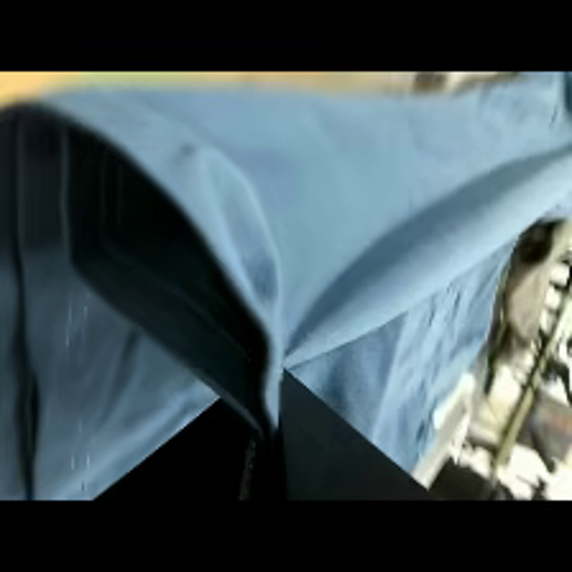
1. depth of the point at (463,468)
Use m. Roughly is fine.
0.85 m
2. Compute the depth of the point at (494,481) in camera coordinates. Use m. Roughly is fine.
0.84 m
3. distance from camera to the point at (455,468)? Use m. Roughly is fine.
0.85 m
